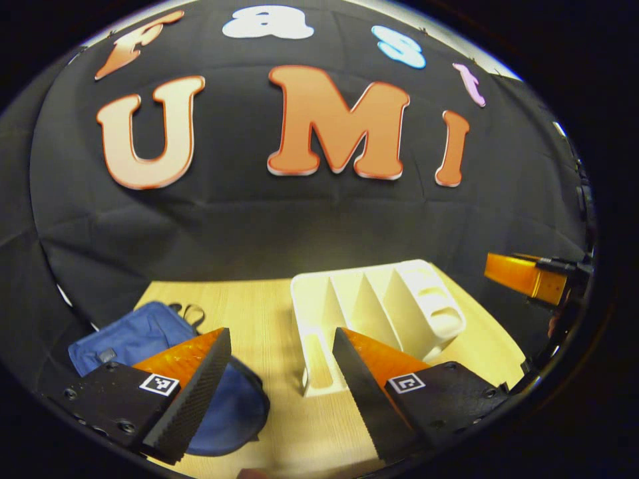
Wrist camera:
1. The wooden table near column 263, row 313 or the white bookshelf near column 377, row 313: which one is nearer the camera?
the white bookshelf
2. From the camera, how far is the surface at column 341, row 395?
31.6 cm
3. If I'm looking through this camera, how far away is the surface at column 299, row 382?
34.7 cm
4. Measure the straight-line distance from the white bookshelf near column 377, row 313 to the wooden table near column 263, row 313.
30.9 cm
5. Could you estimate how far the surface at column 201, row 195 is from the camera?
45.5 cm
